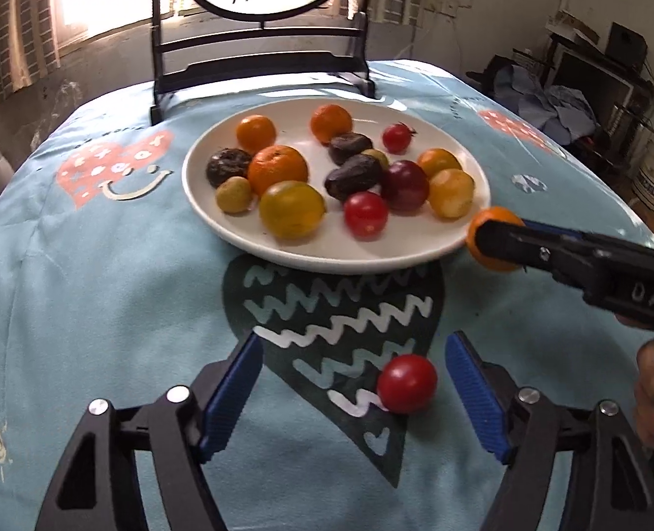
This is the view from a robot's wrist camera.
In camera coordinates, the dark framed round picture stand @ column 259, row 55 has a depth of 16 inches.
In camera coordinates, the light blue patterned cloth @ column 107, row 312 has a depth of 6 inches.
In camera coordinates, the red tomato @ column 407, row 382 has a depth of 5 inches.
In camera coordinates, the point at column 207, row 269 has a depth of 7 inches.
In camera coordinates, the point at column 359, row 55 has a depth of 17 inches.
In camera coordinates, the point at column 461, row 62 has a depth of 41 inches.
